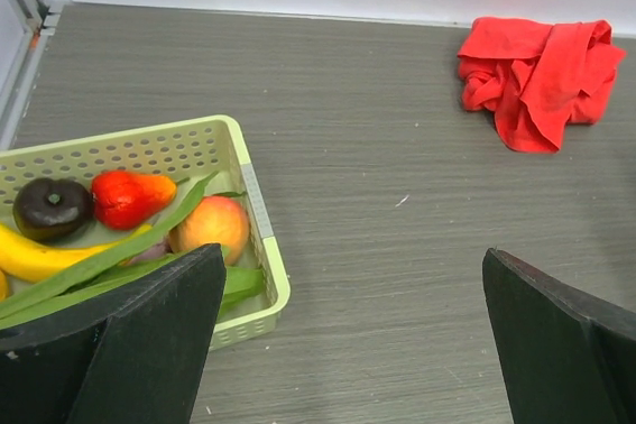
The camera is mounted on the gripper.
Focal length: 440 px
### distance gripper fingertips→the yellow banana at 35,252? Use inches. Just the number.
14.2

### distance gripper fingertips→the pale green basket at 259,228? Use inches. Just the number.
9.4

